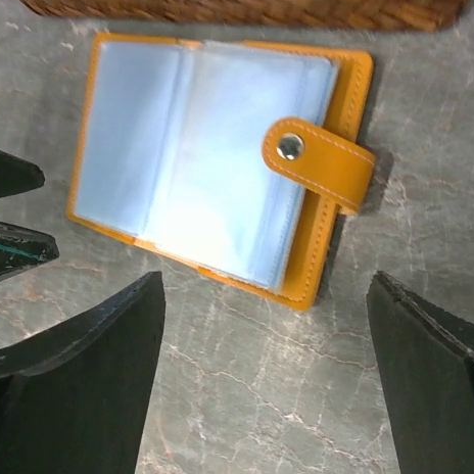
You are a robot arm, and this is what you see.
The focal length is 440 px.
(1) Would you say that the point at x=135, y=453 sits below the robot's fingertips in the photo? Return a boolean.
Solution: true
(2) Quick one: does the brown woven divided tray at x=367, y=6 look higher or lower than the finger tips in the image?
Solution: higher
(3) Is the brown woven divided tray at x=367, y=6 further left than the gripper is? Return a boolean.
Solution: false
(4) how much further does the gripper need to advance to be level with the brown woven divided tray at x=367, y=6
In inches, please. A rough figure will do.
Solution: 3
